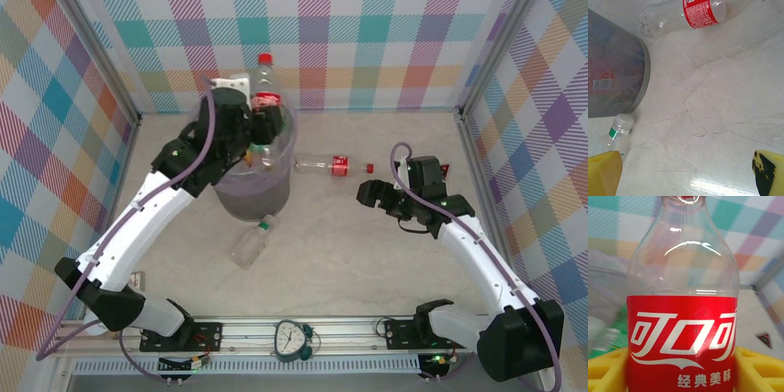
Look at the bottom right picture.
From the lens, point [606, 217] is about 42.0cm away.
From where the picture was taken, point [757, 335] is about 66.0cm away.
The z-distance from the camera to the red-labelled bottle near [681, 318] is 6.4cm.
